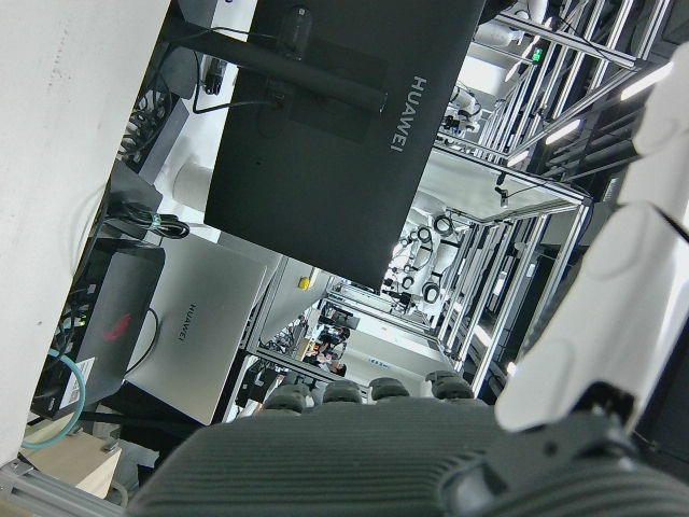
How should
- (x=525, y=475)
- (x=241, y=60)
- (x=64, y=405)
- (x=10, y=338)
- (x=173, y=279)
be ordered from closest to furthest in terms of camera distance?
(x=525, y=475)
(x=10, y=338)
(x=241, y=60)
(x=64, y=405)
(x=173, y=279)

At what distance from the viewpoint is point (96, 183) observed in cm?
55.6

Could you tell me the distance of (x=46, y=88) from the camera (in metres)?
0.436

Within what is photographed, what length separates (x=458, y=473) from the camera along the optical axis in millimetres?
82

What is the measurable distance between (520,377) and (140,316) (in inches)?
33.86

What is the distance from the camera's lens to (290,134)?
2.480ft

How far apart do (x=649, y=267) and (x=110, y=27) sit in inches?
21.37

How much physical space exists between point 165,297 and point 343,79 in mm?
540

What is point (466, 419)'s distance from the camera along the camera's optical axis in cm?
9.6

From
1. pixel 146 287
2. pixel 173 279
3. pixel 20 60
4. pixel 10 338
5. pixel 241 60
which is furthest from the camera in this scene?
pixel 173 279

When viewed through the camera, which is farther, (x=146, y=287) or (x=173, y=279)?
(x=173, y=279)

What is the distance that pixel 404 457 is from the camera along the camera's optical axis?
88 mm

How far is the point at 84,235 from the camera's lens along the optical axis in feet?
1.869

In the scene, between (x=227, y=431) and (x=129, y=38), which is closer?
(x=227, y=431)

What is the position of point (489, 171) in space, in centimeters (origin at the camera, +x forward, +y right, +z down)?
(223.3, 64.0, -40.5)

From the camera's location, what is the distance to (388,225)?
75.7 centimetres

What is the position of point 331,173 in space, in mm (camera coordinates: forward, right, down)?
(754, -23, -133)

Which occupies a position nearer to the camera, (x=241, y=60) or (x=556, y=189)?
(x=241, y=60)

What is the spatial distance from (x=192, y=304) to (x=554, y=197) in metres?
1.884

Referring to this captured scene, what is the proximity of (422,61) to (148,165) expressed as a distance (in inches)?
17.14

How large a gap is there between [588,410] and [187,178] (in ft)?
3.017

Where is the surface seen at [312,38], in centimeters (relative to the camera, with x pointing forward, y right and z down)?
(72.8, -4.9, -32.7)

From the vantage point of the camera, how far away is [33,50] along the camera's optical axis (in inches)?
16.04
